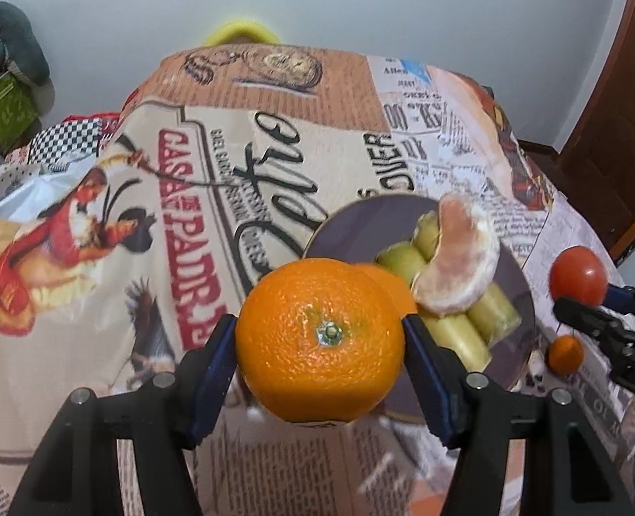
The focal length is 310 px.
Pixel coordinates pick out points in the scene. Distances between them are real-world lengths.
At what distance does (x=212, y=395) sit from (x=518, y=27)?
1.773 meters

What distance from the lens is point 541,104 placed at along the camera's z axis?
4.456 ft

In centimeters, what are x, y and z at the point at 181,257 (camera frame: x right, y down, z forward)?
(-10.4, 0.1, 22.0)

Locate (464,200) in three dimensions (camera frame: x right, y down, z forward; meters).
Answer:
(0.112, -0.043, 0.214)

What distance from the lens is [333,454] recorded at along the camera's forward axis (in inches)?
6.17

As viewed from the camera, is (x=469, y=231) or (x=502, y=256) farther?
(x=502, y=256)

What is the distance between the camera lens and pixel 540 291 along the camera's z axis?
0.250m

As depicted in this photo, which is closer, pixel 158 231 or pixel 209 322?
pixel 209 322

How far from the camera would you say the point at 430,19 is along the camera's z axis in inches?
37.07

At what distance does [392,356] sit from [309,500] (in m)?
0.119

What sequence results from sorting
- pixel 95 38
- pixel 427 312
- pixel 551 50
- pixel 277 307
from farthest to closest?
pixel 551 50 → pixel 95 38 → pixel 427 312 → pixel 277 307

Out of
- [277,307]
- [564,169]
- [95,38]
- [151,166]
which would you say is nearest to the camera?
[277,307]

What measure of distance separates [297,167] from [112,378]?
0.268 meters

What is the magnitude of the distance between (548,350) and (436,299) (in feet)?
0.515

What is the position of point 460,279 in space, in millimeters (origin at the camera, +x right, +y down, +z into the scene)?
(88, 14, 176)

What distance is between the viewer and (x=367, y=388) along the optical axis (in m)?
0.092

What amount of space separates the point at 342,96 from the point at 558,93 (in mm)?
1895

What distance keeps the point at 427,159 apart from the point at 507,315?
24.4 centimetres

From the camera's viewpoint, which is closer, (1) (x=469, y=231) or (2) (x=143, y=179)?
(1) (x=469, y=231)

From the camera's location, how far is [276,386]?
0.090 meters

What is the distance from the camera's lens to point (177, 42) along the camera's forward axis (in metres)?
0.872

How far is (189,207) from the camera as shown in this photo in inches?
10.02

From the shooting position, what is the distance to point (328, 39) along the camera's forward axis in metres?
0.994
